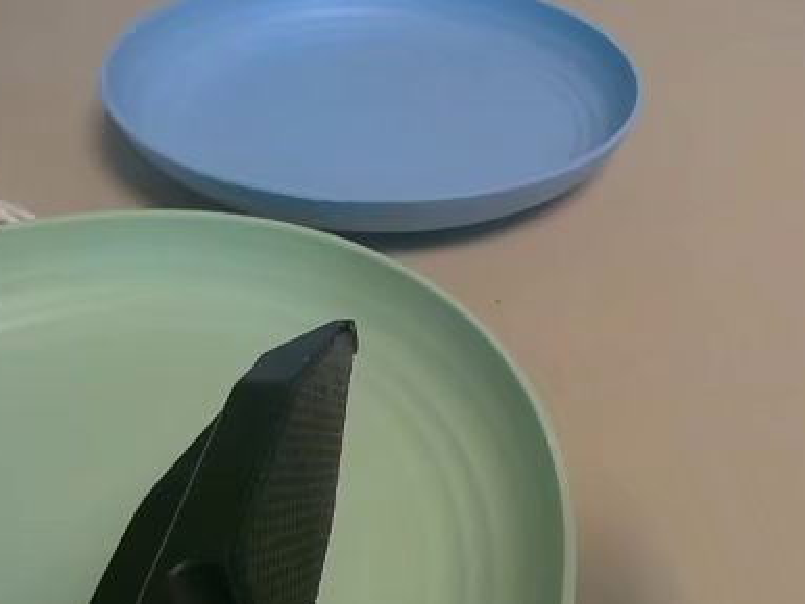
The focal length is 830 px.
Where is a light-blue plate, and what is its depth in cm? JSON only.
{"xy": [366, 101], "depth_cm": 32.0}
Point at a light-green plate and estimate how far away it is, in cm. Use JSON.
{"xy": [51, 357], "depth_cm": 20.5}
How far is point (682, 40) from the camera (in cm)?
39.2
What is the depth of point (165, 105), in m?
0.30
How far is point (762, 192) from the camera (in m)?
0.31
